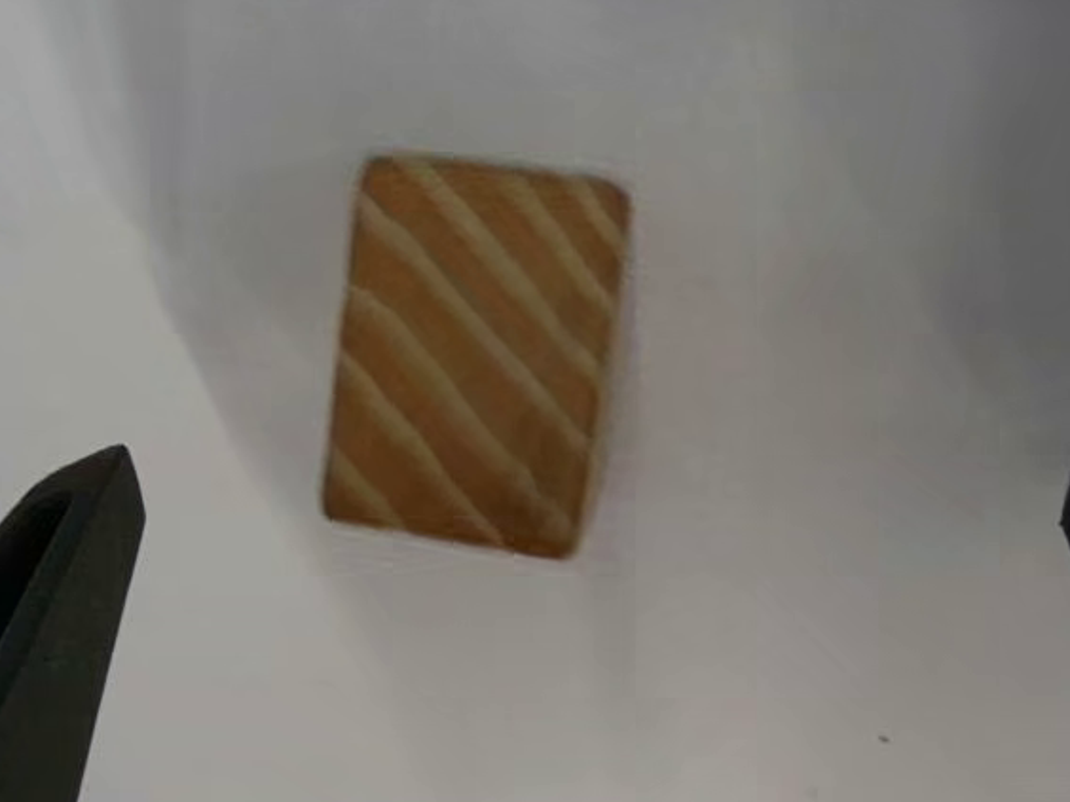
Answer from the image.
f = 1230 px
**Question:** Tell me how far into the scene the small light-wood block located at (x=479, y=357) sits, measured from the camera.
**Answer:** 115 mm.

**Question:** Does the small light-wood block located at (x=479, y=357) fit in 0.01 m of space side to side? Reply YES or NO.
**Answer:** NO.

